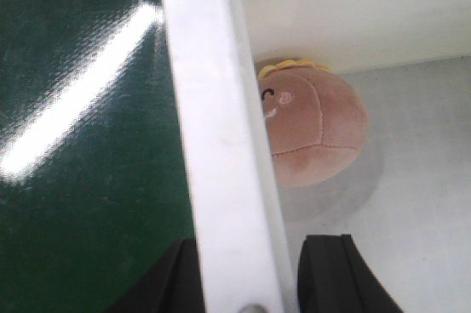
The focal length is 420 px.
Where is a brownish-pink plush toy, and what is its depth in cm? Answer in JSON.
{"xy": [315, 112], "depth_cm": 23.4}
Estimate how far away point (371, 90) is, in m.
0.325
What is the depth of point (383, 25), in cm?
24.3
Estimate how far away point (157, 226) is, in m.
0.300
